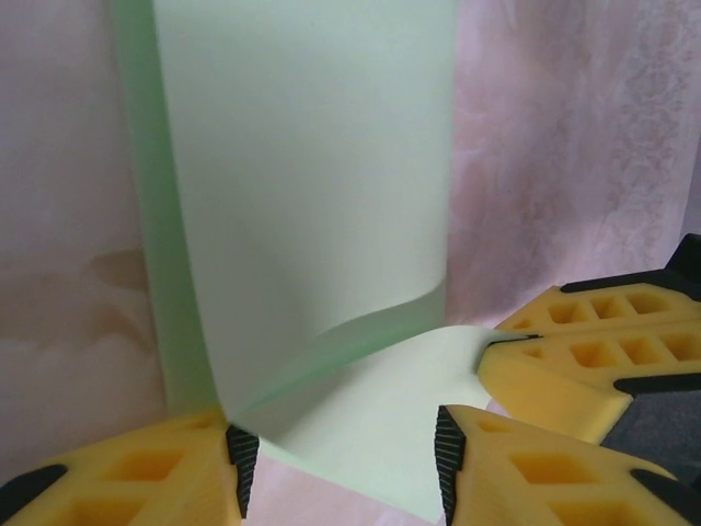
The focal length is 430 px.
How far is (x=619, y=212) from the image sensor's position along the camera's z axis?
302 mm

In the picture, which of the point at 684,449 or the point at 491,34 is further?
the point at 491,34

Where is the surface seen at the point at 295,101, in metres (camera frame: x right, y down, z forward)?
(-0.011, -0.038, 0.098)

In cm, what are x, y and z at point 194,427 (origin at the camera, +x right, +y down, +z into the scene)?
(-2.7, 2.9, 7.8)

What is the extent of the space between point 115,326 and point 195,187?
30mm

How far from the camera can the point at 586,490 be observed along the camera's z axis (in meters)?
0.058

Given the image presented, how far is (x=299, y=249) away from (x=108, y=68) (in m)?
0.054

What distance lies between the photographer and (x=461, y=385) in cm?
15.0

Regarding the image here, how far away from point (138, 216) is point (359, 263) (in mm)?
62

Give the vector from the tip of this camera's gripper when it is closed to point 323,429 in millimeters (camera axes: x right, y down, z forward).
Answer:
(-6, 12, 29)

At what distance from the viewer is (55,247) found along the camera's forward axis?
71 millimetres

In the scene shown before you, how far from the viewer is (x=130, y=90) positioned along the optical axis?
74mm

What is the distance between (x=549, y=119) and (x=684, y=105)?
304 mm

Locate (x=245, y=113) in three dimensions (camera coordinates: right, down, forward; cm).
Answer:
(-2.0, -3.2, 9.0)

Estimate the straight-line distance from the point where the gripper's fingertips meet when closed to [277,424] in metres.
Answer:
0.025

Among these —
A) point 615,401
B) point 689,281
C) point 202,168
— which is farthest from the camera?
point 689,281

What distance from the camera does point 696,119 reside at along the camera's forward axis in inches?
17.36

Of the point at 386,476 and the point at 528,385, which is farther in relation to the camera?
the point at 386,476

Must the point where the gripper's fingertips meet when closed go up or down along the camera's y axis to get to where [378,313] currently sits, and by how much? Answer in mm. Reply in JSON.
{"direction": "up", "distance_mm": 20}

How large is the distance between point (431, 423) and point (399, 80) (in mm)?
116

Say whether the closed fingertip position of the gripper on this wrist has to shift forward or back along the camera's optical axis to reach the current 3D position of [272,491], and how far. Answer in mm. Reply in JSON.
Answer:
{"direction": "forward", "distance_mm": 21}

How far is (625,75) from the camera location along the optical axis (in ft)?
0.849

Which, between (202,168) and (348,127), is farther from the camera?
(348,127)

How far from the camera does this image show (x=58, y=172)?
6.9cm

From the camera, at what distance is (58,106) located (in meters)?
0.068

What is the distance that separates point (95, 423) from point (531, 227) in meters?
0.187

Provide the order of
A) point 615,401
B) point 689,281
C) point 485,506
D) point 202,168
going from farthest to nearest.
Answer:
point 689,281 → point 615,401 → point 202,168 → point 485,506
